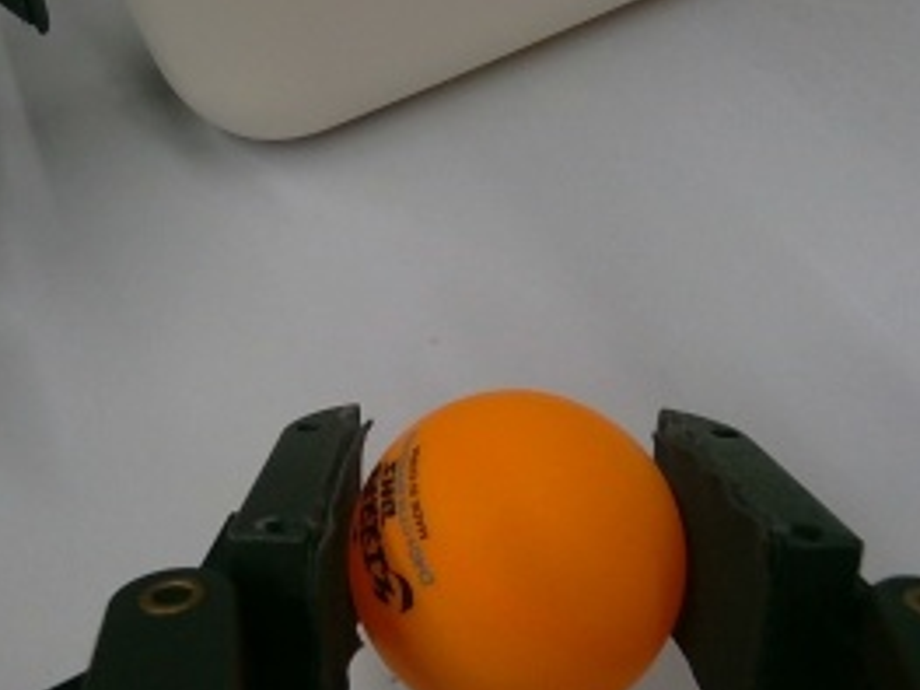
- How far is the orange ball @ (519, 541) from where the picture was taken?
- Maybe 73 mm.
- Check whether the width of the orange ball @ (519, 541) is under 20 mm. (yes/no)
- no
